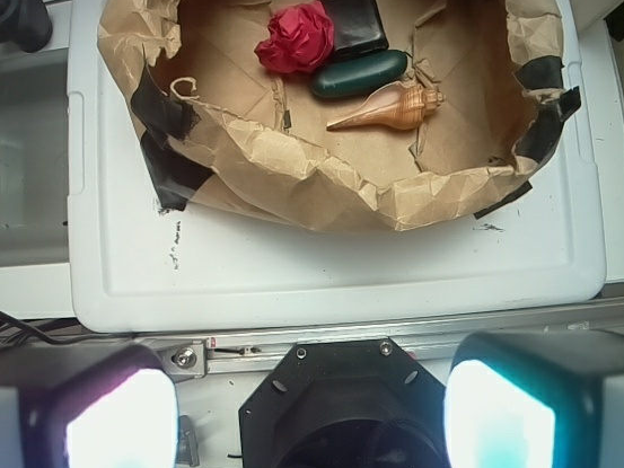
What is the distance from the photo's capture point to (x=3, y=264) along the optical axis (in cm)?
27.7

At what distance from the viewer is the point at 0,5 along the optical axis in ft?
0.802

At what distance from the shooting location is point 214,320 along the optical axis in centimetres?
27.3

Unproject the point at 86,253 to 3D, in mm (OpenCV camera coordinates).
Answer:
(-173, 15, 274)

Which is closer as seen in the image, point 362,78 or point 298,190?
point 298,190

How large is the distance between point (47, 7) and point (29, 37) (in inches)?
1.54

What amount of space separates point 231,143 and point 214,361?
16.9cm

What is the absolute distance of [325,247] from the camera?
0.910 ft

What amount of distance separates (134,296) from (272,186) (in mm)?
158

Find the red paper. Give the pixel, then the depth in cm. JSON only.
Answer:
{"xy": [297, 37], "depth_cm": 24.7}

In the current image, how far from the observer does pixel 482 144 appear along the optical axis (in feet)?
0.924

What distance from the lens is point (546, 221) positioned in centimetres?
28.0

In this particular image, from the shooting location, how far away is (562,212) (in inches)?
11.03

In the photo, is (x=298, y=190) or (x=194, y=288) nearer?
(x=298, y=190)

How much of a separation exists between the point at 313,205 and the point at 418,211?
0.053m

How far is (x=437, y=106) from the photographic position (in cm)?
27.9

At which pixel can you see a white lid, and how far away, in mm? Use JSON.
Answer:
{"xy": [327, 265], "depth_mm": 277}

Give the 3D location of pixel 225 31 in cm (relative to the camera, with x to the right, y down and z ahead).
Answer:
(-6.8, -16.1, 28.6)

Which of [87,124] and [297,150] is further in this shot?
[87,124]
